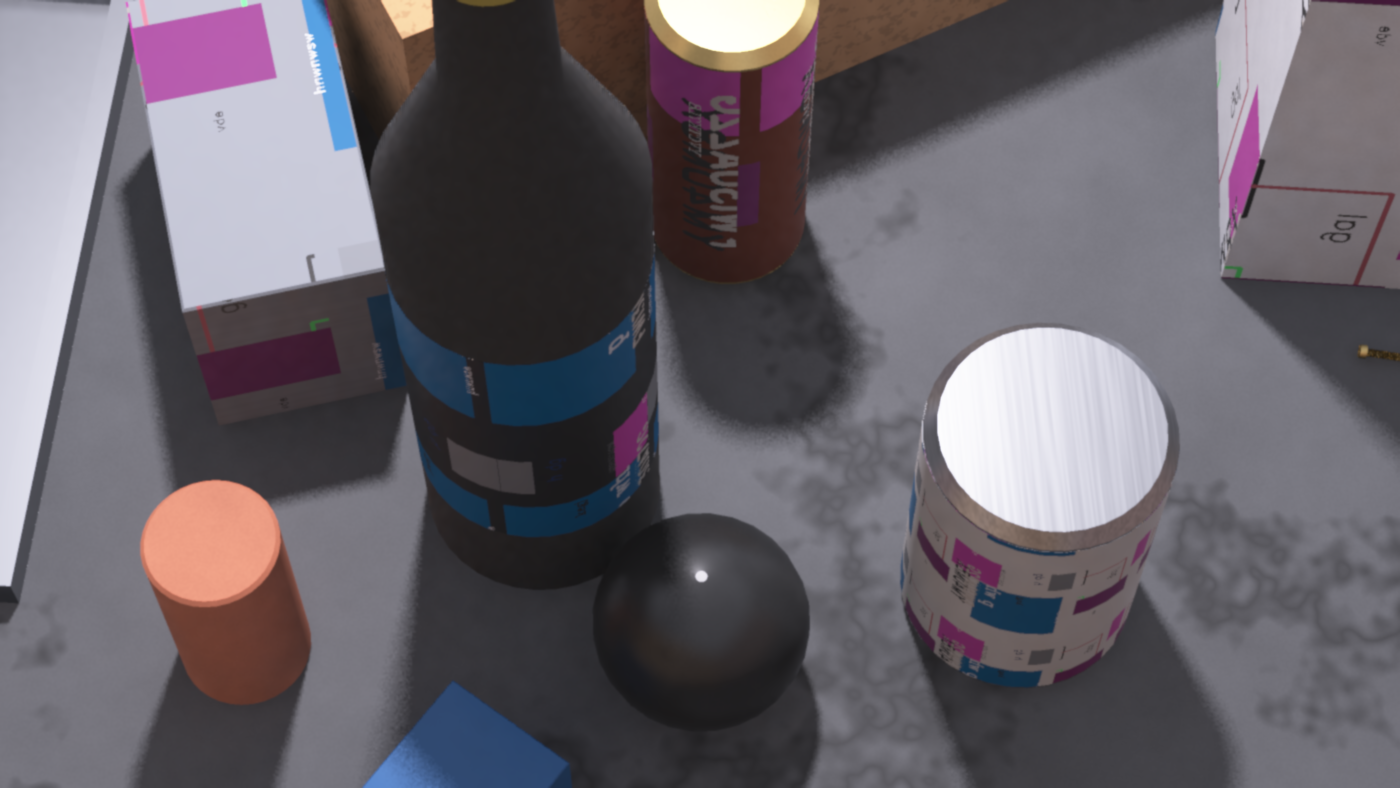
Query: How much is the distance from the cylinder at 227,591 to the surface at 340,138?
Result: 159 mm
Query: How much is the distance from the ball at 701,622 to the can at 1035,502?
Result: 106 mm
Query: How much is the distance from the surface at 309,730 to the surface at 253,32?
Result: 226 mm
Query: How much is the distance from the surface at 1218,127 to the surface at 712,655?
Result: 291 mm
